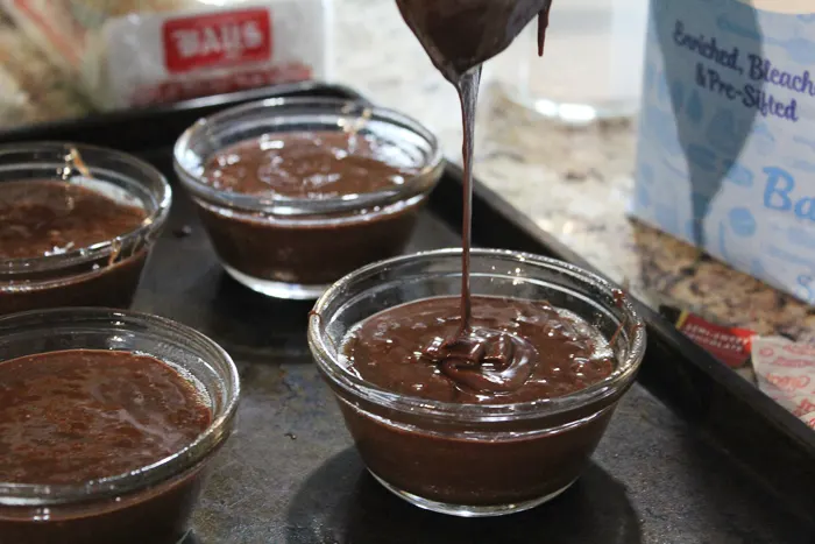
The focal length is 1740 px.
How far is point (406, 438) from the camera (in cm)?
52.6
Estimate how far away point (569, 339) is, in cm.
57.0
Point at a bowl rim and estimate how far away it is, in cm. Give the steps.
Position in the image: (479, 409)
Edge pixels: (309, 344), (644, 353)
Apparent size = sqrt((644 - 309)^2 + (353 - 344)^2) = 335 px
Physical size: about 10.2 cm
Distance = focal length * physical size / apparent size = 1740 * 10.2 / 335 = 53.0 cm
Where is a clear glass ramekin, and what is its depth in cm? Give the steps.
Position in the image: (474, 433)
Edge pixels: (323, 373), (616, 401)
Apparent size = sqrt((616 - 323)^2 + (401 - 373)^2) = 294 px
Physical size: about 9.0 cm
Distance = focal length * physical size / apparent size = 1740 * 9.0 / 294 = 53.3 cm
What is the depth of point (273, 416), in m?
0.59
